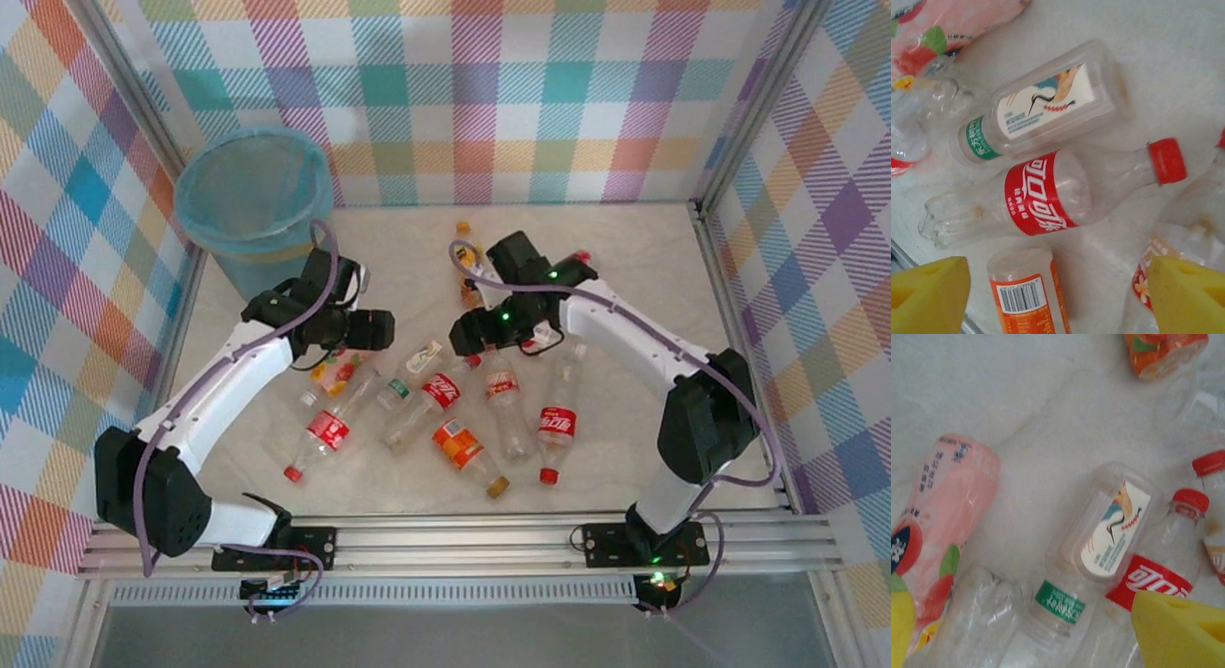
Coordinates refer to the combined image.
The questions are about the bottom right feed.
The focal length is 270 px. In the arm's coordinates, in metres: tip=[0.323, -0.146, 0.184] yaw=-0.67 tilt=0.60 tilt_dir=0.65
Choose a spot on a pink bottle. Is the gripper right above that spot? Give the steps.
Pink bottle: at (943, 523)
Where the gripper would land: (992, 562)
Offset right in the image ≈ -0.040 m
Offset up in the image ≈ 0.034 m
Image right, in the arm's axes = (cos(yaw), sin(yaw)) = (cos(-0.67), sin(-0.67)) = (0.784, -0.621)
Image up, in the arm's axes = (-sin(yaw), cos(yaw)) = (0.621, 0.784)
Move = offset right × image right + offset up × image up = -0.040 × (0.784, -0.621) + 0.034 × (0.621, 0.784) = (-0.010, 0.051) m
Target = tip + move = (0.323, -0.146) + (-0.010, 0.051) = (0.313, -0.095) m
Length of the move = √((-0.010)² + 0.051²) = 0.052 m
Lined up (within 0.02 m)? 0.052 ≥ 0.02, so no
